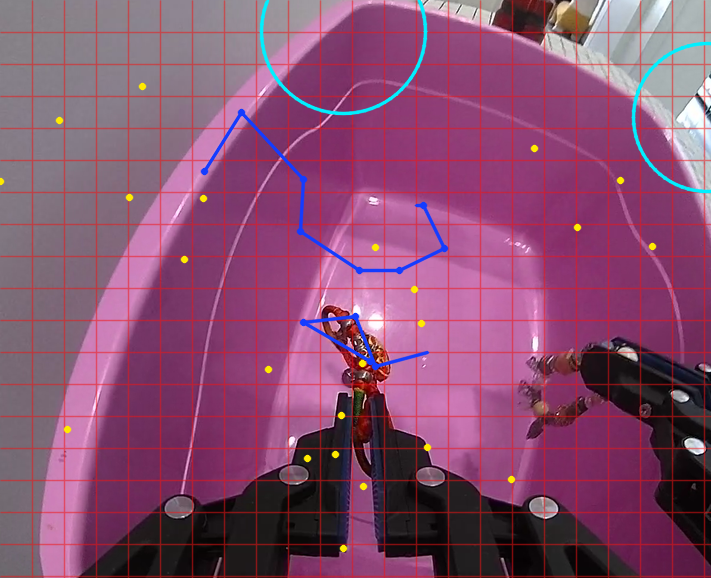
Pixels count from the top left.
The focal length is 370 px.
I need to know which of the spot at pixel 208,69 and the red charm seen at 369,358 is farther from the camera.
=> My answer is the spot at pixel 208,69.
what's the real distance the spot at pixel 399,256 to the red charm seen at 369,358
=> Around 18.0 cm.
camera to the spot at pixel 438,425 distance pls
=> Maybe 24.9 cm.
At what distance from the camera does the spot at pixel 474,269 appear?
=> Approximately 31.3 cm.
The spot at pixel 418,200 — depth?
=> 33.3 cm.
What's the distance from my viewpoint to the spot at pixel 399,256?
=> It's about 31.1 cm away.
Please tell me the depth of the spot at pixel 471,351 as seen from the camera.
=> Around 27.9 cm.
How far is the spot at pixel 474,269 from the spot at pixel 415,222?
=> Roughly 6.8 cm.
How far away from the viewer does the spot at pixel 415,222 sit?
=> 32.9 cm.
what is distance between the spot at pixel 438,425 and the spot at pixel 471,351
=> The distance is about 6.6 cm.
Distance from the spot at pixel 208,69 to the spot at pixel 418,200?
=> Around 21.7 cm, point to point.
